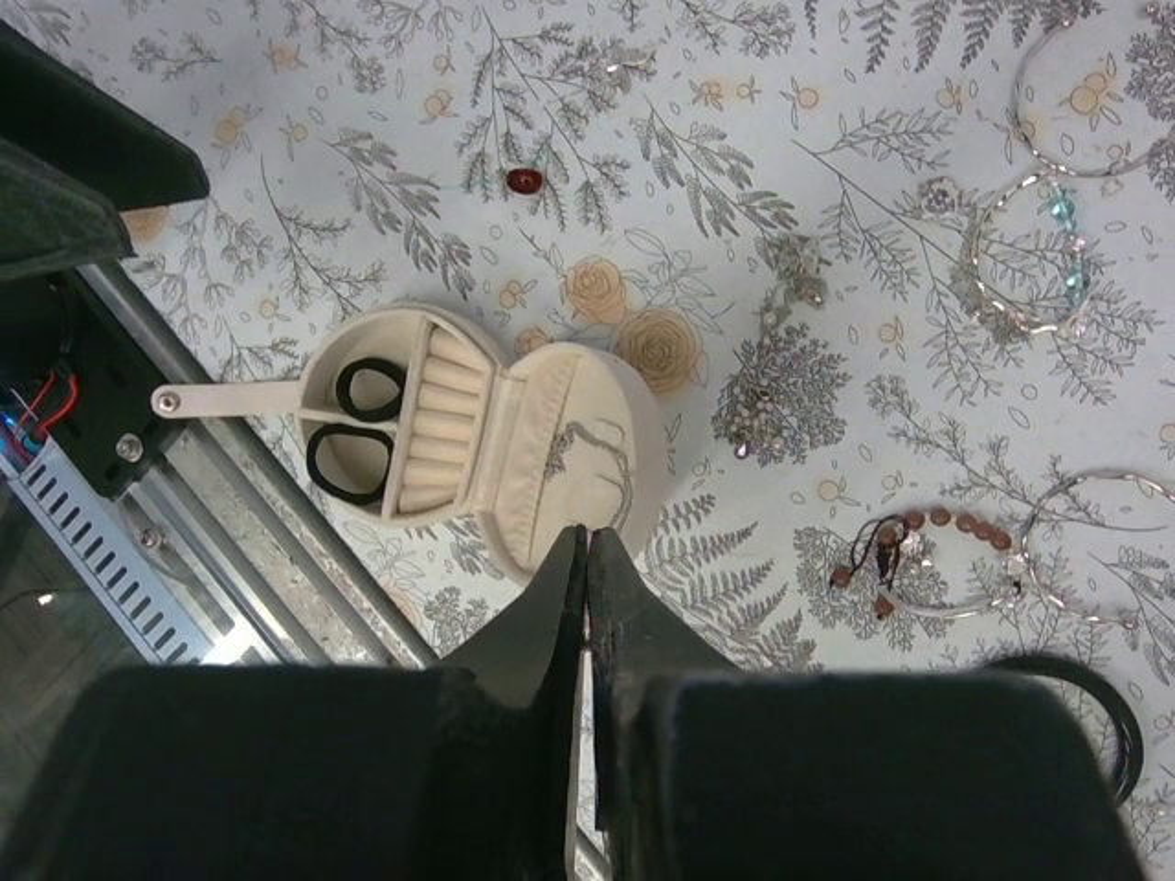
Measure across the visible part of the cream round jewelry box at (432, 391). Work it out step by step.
Physical size ≈ 9.6 cm
Endpoints: (379, 520), (463, 320)
Size in pixels = √((463 − 379)² + (520 − 320)²) = 217 px
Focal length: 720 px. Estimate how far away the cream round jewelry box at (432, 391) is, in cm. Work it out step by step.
Depth = focal length × physical size ÷ size in pixels = 720 × 9.6 ÷ 217 = 31.9 cm
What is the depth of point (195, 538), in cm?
38.8
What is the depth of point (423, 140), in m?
0.346
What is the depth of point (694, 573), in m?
0.332
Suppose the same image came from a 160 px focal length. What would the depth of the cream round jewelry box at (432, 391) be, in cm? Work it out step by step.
Depth = focal length × physical size ÷ size in pixels = 160 × 9.6 ÷ 217 = 7.1 cm
